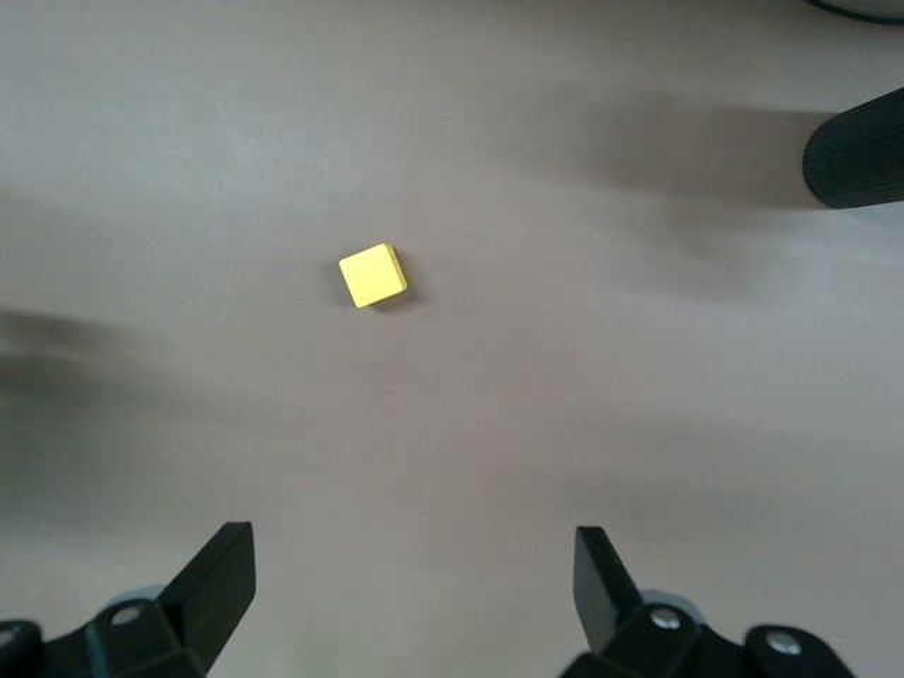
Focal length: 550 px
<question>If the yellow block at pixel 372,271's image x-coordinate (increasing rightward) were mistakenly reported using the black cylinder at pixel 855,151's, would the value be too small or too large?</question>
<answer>too large</answer>
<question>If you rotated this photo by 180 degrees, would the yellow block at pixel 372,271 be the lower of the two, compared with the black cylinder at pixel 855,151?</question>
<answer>no</answer>
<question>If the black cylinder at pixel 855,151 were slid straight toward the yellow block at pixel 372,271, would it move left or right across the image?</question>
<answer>left</answer>
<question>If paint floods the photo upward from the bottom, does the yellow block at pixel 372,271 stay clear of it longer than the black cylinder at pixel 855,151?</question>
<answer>no</answer>
